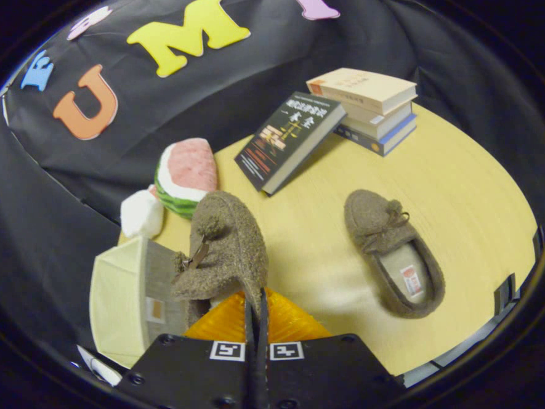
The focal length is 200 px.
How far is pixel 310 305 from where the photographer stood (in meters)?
0.26

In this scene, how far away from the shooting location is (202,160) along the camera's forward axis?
18.72 inches

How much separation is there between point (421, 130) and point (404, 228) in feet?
1.29

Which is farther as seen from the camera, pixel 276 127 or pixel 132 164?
pixel 132 164

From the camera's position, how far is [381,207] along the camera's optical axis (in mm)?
238

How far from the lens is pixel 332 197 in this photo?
367 mm

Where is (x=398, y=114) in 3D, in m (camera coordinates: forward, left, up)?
(0.326, -0.279, 0.223)

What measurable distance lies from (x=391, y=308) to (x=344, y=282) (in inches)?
3.65

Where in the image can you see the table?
(468,186)

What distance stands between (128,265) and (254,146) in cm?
43.7

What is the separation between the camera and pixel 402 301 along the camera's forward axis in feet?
0.53

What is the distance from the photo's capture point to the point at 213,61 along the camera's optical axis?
46.4cm

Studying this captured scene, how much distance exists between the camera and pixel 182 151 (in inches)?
18.27

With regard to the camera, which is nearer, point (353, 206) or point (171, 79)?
point (353, 206)

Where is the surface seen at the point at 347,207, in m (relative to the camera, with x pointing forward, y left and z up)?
(0.283, -0.113, -0.006)

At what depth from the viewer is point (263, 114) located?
0.66 metres

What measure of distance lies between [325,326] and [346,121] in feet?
1.51

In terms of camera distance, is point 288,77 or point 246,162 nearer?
point 246,162

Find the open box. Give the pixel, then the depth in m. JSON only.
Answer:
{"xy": [126, 297], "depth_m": 0.313}
